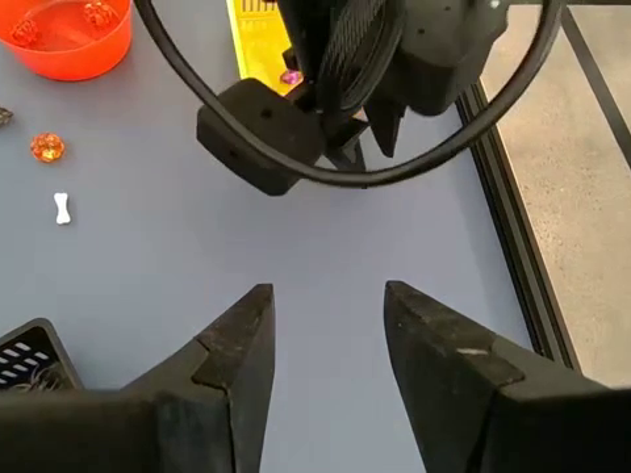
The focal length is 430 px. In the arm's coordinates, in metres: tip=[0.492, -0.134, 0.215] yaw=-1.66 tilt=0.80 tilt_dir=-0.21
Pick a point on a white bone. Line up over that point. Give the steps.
White bone: at (62, 208)
Spot straight below the gripper: (263, 387)
Error right in the image ≈ -0.157 m
Error up in the image ≈ 0.126 m
Image right, in the arm's axes = (cos(yaw), sin(yaw)) = (cos(-1.66), sin(-1.66)) = (-0.089, -0.996)
Image up, in the arm's axes = (-sin(yaw), cos(yaw)) = (0.996, -0.089)
Move = error right × image right + error up × image up = -0.157 × (-0.089, -0.996) + 0.126 × (0.996, -0.089) = (0.139, 0.145) m
New position = tip + move = (0.492, -0.134) + (0.139, 0.145) = (0.631, 0.011) m
Length of the move = √(0.139² + 0.145²) = 0.201 m
Lined up before moving (within 0.02 m)? 0.201 ≥ 0.02, so no
